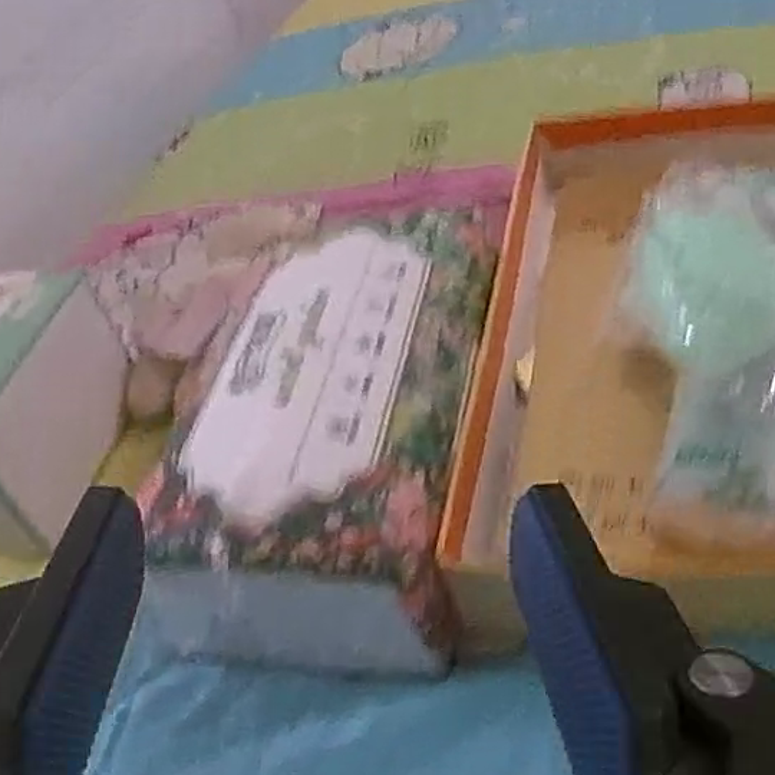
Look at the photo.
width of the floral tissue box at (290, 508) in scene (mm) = 75
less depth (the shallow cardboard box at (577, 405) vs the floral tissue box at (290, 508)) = floral tissue box
